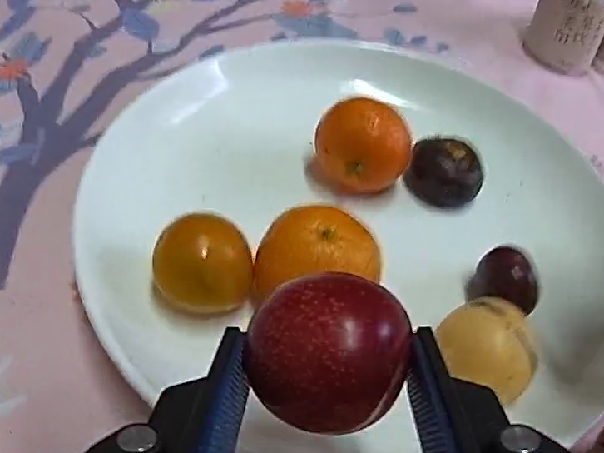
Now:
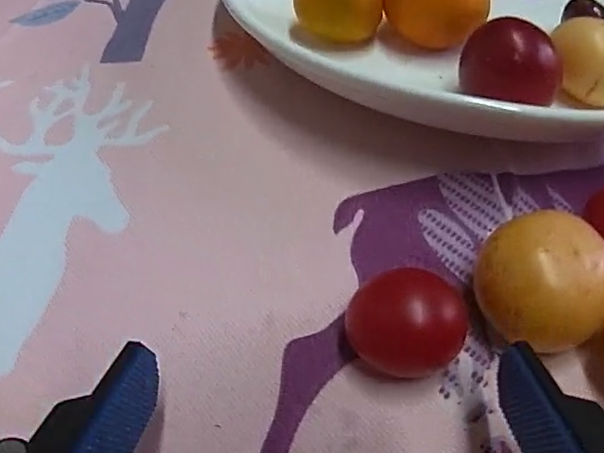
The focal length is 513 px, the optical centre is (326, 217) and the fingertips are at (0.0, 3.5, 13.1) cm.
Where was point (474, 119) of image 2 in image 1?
out of view
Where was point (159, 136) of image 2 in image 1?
[18, 409]
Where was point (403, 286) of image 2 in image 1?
out of view
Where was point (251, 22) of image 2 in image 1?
[88, 293]
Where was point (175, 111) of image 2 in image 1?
[33, 373]
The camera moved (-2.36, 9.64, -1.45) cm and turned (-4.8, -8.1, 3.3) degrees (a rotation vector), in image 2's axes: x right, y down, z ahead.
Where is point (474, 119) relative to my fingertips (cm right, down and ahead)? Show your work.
Same point in image 1: out of view, so can't triangulate
Depth ≈ 15.4 cm
Right of the camera ≈ 4.7 cm
Down from the camera ≈ -3.1 cm
From the fingertips = (right, down, depth) - fingertips = (4.7, -3.1, 15.4) - (0.0, 3.5, 13.1) = (4.7, -6.6, 2.3) cm
Between the fingers? no
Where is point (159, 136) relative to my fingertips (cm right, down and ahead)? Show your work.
Same point in image 1: (18, 409)
Lens distortion: too large to triangulate
Depth ≈ 19.4 cm
Right of the camera ≈ -6.6 cm
Down from the camera ≈ -3.2 cm
From the fingertips = (right, down, depth) - fingertips = (-6.6, -3.2, 19.4) - (0.0, 3.5, 13.1) = (-6.6, -6.7, 6.3) cm
Between the fingers? no
